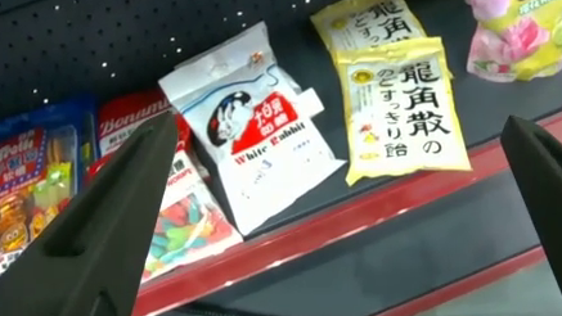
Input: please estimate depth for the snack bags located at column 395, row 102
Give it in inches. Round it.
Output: 19 inches
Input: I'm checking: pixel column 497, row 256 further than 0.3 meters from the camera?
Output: Yes
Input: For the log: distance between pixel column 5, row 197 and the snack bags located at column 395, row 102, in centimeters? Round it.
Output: 46 centimeters
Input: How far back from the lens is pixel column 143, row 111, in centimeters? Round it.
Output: 56 centimeters
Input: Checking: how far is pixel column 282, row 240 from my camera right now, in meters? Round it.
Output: 0.46 meters
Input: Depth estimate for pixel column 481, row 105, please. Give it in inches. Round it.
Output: 19 inches
